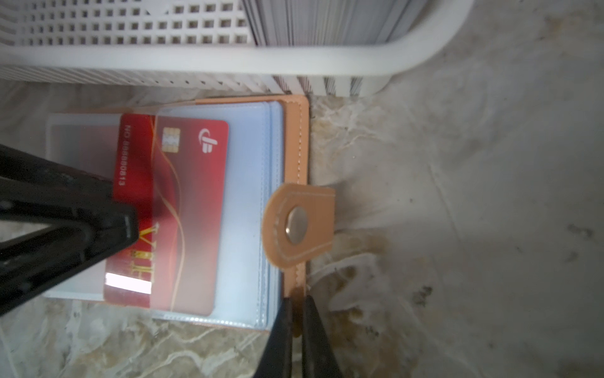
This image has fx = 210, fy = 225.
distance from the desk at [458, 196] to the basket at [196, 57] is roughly 10.6 centimetres
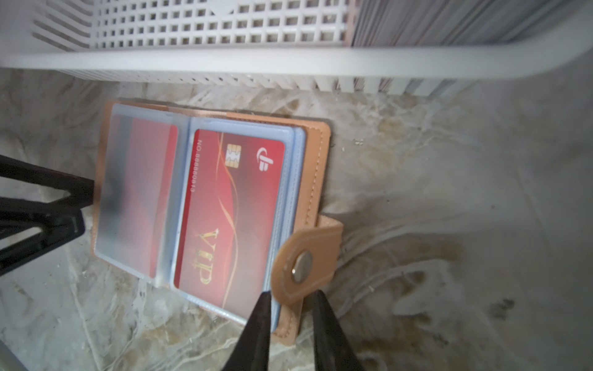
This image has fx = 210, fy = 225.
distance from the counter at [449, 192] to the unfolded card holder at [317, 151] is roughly 5.7 centimetres
